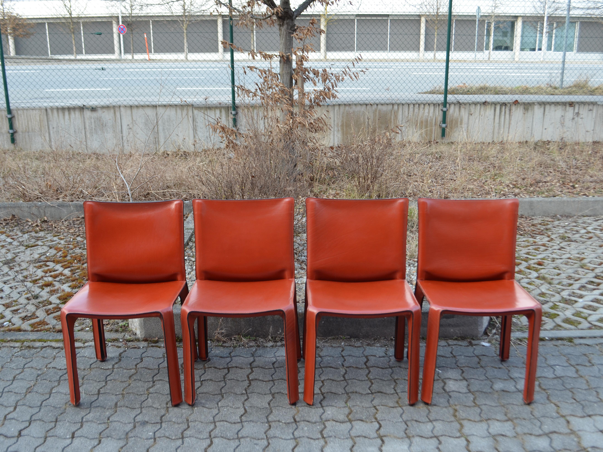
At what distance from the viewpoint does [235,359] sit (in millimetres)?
3259

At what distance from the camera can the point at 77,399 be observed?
2789 mm

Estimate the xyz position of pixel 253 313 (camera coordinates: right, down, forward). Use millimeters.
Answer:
(-248, 456, 2699)

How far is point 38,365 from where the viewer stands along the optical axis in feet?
10.4

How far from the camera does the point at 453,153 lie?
306 inches

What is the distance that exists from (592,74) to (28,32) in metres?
16.3

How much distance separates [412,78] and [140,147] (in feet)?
21.2

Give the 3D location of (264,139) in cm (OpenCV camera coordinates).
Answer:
(-36, -85, 510)

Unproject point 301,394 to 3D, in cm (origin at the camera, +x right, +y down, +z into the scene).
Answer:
(0, 95, 292)

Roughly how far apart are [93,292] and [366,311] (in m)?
1.57

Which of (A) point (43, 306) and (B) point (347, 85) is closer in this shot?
(A) point (43, 306)

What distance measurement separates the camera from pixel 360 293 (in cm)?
299

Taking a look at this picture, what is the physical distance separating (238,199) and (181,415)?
186 centimetres

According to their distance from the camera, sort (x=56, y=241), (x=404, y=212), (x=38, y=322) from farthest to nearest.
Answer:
(x=56, y=241) → (x=38, y=322) → (x=404, y=212)

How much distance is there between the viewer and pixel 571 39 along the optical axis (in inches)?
632

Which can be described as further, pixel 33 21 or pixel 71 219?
pixel 33 21

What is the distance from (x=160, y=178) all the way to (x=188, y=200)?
473mm

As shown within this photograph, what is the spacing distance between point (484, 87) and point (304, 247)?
28.3 feet

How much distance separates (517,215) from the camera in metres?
3.07

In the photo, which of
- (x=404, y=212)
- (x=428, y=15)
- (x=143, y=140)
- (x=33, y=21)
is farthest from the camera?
(x=33, y=21)

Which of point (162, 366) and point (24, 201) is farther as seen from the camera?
point (24, 201)

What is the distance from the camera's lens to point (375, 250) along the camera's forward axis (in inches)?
124

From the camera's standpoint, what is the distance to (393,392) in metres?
2.91
